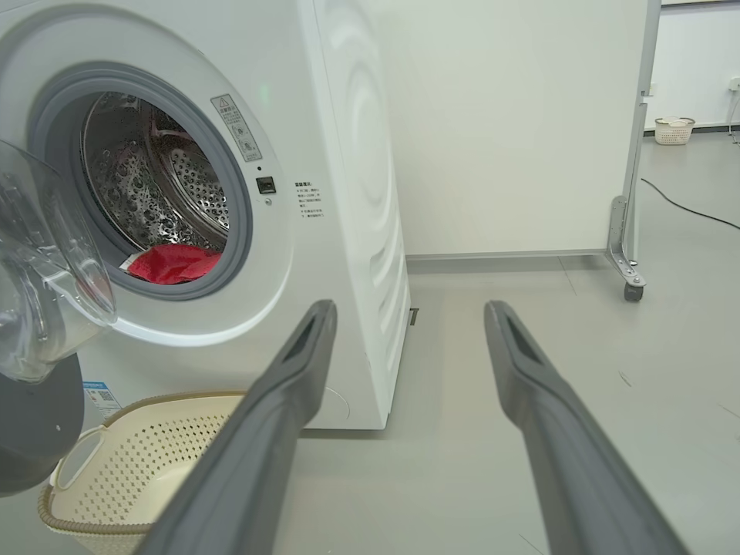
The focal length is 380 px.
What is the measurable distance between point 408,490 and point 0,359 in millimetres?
527

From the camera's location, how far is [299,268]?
0.531 meters

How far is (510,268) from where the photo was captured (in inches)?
48.31

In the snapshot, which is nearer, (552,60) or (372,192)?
(372,192)

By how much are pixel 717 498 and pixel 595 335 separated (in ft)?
1.375

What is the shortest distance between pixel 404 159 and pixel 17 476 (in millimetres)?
960

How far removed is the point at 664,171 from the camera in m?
1.930

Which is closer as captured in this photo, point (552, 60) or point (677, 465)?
point (677, 465)

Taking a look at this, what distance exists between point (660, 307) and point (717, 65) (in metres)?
2.532

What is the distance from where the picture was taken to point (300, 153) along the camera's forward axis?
1.509 ft

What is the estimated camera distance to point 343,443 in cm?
68.7

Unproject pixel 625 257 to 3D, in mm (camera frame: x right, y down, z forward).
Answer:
(721, -60, 1035)

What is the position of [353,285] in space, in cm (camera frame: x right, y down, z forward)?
(-2.4, 1.1, 53.1)

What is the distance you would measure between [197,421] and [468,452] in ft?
1.544

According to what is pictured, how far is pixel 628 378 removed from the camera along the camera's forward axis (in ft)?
2.343

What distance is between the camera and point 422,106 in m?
0.974

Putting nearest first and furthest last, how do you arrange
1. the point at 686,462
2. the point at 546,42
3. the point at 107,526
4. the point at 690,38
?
the point at 107,526, the point at 686,462, the point at 546,42, the point at 690,38

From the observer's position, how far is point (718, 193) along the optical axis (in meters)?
1.550

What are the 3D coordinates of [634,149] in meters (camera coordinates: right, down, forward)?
(0.659, -0.321, 0.928)

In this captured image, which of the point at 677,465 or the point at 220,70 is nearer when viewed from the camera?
the point at 220,70

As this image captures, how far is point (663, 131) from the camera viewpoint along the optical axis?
2446 mm

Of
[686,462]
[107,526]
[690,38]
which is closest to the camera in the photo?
[107,526]

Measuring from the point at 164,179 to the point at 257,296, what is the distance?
0.364 m
